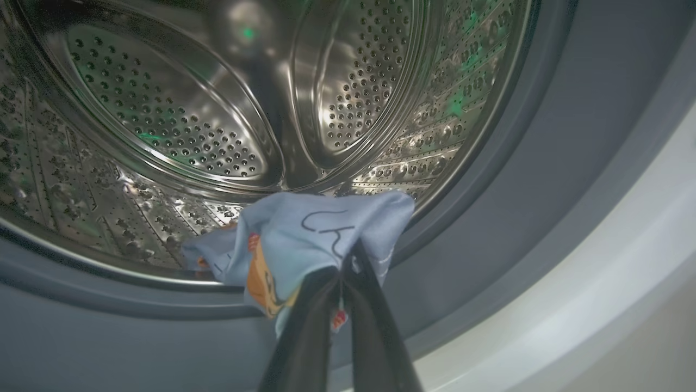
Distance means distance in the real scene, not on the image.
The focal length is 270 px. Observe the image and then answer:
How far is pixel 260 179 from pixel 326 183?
0.366 ft

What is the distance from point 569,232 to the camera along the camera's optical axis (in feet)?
0.398

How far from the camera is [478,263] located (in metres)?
0.146

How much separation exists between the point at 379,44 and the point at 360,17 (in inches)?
1.80

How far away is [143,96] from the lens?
1.149 feet

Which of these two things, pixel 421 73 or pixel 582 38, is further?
pixel 421 73

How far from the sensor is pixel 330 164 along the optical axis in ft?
1.518

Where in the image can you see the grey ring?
[516,164]

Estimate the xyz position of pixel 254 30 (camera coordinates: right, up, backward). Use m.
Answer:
(-0.120, 0.230, -0.335)

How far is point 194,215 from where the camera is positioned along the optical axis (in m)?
0.369

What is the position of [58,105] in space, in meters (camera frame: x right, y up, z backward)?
(-0.338, 0.121, -0.292)

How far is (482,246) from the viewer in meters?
0.148

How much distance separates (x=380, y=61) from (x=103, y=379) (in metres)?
0.444

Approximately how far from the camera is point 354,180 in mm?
462

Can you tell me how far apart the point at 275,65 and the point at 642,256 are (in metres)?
0.416

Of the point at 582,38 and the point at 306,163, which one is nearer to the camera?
the point at 582,38

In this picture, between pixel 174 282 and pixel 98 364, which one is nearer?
pixel 98 364

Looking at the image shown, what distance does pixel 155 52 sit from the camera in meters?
0.329

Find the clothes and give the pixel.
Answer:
(304, 234)
